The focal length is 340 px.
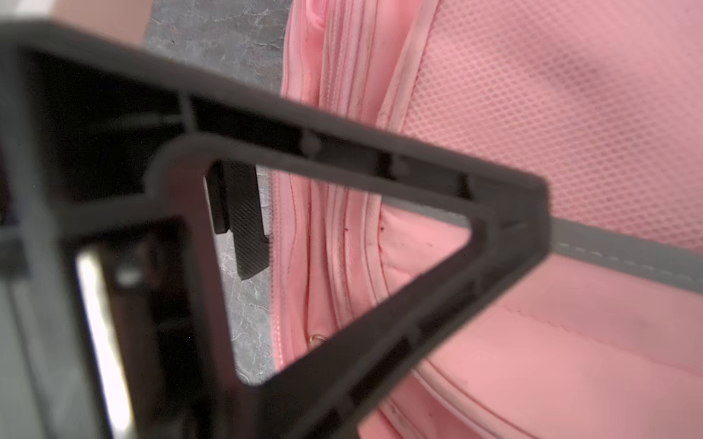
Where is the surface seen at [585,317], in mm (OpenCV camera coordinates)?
(71, 27, 115)

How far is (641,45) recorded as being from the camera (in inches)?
4.02

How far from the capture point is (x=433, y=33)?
11.8cm

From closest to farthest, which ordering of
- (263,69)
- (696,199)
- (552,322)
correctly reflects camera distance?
(696,199) → (552,322) → (263,69)

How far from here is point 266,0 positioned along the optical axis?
0.249 metres

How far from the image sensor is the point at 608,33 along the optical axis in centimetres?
10.3

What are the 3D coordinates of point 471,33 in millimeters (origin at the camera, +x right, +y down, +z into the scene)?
(38, -57, 114)

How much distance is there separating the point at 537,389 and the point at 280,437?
9.5 centimetres

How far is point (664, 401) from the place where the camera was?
110 millimetres

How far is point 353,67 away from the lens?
0.126 m

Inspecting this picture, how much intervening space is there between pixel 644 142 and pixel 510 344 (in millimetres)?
69

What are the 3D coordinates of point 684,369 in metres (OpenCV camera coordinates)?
(0.091, 0.038, 0.107)

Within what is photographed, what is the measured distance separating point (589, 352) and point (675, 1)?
9.7 cm

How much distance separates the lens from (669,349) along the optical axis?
4.24 inches

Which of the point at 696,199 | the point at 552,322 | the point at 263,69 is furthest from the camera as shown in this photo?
the point at 263,69

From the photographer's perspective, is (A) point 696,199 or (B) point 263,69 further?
(B) point 263,69

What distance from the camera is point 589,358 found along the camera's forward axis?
0.116m

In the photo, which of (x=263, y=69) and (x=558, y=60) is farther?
(x=263, y=69)

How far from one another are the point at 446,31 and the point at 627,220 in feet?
0.249

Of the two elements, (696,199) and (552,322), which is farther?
(552,322)

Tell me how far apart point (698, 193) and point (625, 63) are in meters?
0.037

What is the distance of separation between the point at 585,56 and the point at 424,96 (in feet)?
0.147

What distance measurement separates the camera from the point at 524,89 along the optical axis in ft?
0.367
